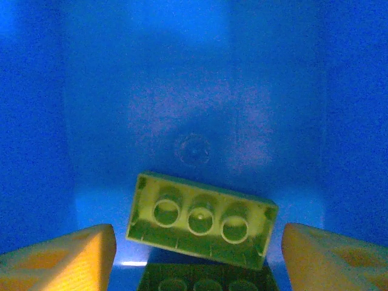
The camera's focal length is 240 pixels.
end effector to the green brick near (200, 221) axial	1.3 cm.
sideways alignment to the green brick near (200, 221)	Right 0.1 cm.
